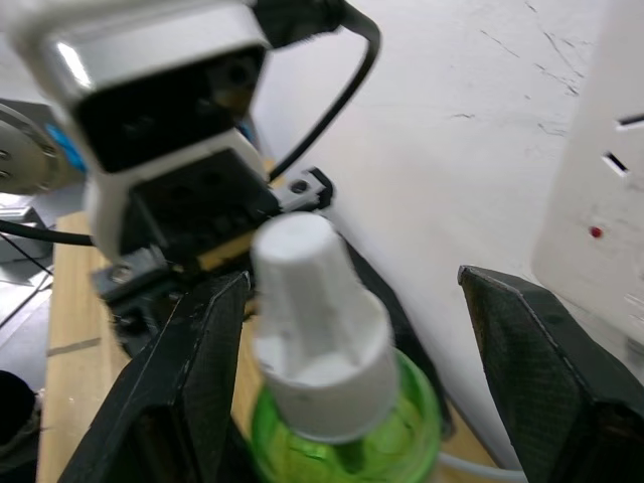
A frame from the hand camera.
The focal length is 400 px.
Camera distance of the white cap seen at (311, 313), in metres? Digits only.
0.071
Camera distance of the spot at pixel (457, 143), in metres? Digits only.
0.248
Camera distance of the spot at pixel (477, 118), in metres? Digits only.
0.225
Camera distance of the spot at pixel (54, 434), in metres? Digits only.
0.312
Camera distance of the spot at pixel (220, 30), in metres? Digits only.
0.082
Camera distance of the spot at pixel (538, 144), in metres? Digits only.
0.194
